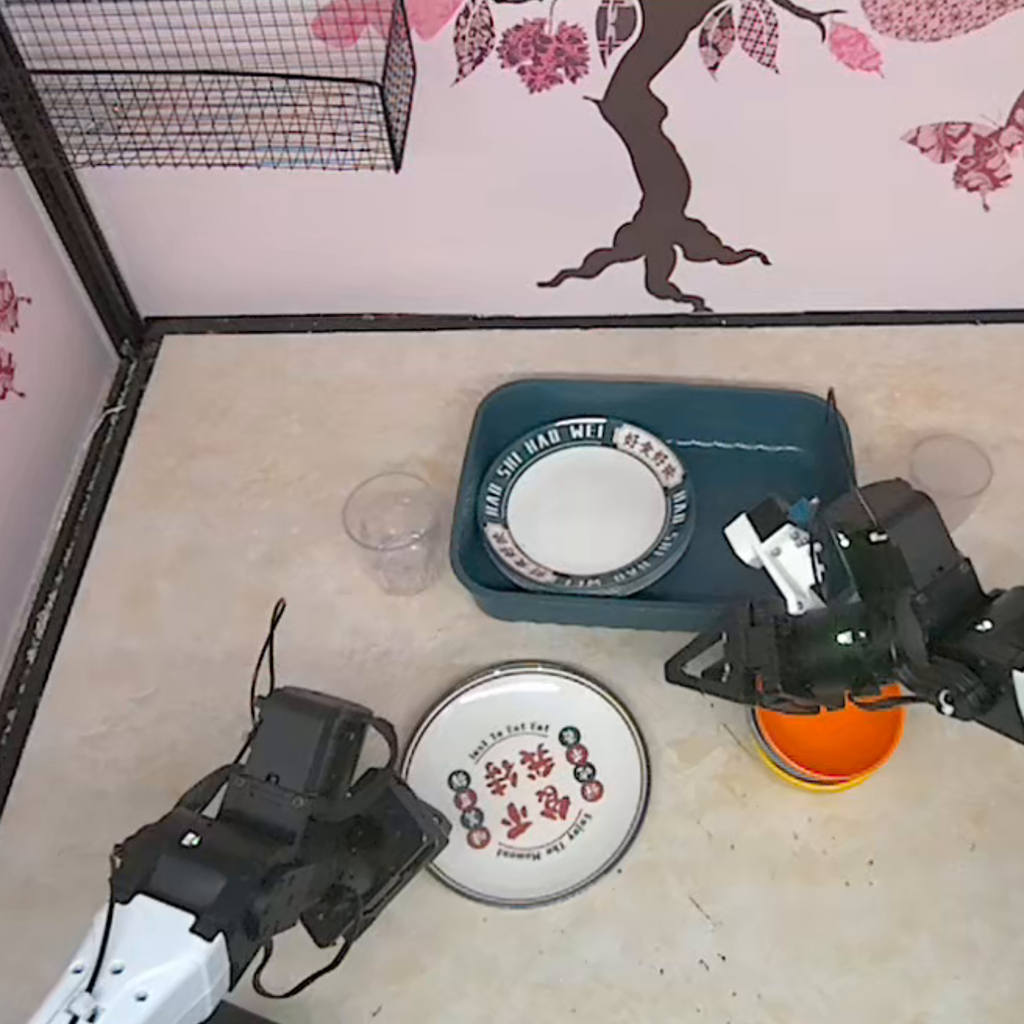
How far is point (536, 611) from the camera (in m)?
1.00
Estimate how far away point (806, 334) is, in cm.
123.6
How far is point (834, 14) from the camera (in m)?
1.02
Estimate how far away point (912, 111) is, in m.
1.10
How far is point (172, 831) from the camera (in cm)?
59.3
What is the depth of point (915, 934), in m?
0.84
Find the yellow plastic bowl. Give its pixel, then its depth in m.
(806, 784), 0.849 m
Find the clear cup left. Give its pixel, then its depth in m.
(394, 512), 1.047 m
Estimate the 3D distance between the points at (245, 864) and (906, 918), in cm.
50.8
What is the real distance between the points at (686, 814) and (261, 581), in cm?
44.3
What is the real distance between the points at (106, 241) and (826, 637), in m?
0.86
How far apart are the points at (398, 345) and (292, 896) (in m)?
0.72
